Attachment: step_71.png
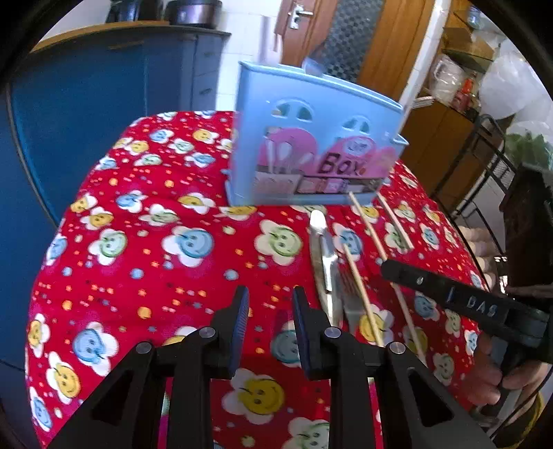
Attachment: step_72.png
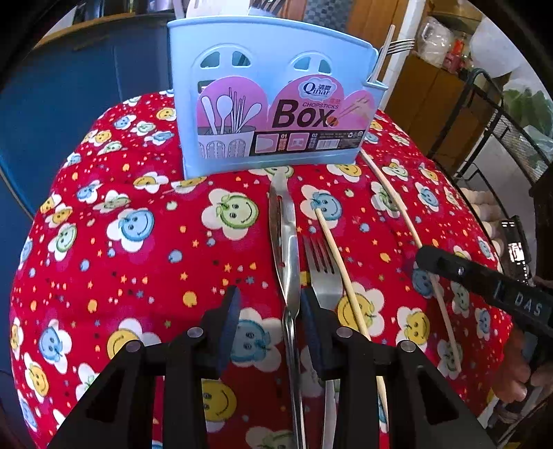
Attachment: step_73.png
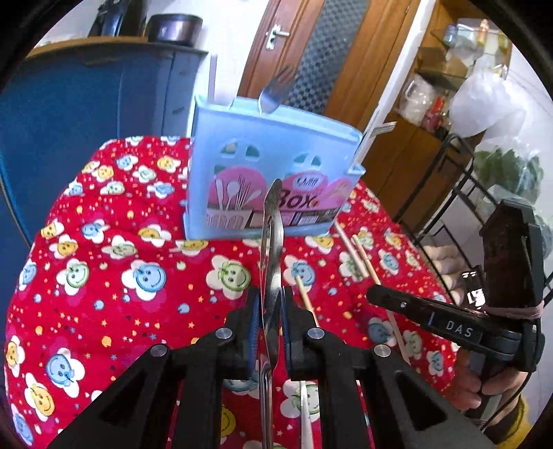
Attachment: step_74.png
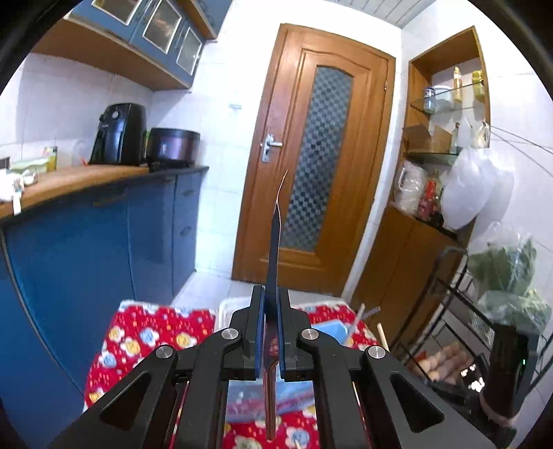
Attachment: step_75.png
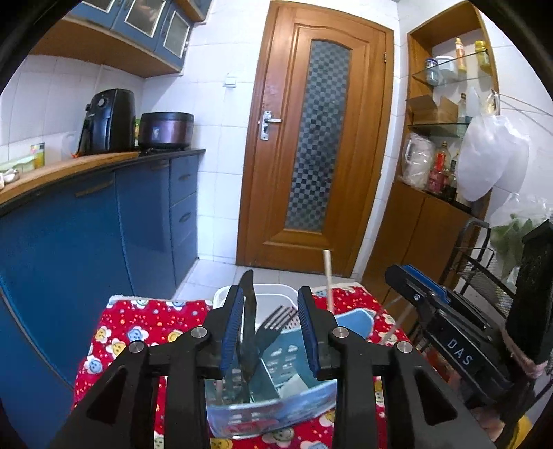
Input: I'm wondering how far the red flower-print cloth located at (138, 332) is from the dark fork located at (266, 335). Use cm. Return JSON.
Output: {"estimate_cm": 25.6}
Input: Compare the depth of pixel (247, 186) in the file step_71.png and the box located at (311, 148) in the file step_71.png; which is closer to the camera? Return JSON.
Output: {"estimate": "box located at (311, 148) in the file step_71.png"}
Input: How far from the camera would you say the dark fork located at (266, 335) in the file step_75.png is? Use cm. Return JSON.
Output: {"estimate_cm": 17.3}
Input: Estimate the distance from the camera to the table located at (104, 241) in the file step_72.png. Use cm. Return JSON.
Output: {"estimate_cm": 11.9}
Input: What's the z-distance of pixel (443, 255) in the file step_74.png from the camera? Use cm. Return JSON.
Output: {"estimate_cm": 40.4}
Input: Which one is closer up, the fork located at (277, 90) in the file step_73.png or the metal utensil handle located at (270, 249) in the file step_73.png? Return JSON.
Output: {"estimate": "metal utensil handle"}
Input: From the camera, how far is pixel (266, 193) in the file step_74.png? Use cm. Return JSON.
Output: {"estimate_cm": 134.8}
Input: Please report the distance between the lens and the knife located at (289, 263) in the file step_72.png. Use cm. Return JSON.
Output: {"estimate_cm": 13.0}
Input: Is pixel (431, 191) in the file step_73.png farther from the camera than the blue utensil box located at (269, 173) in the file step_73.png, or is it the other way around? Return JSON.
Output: {"estimate": "pixel (431, 191) in the file step_73.png"}
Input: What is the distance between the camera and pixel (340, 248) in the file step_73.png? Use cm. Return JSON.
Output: {"estimate_cm": 25.7}
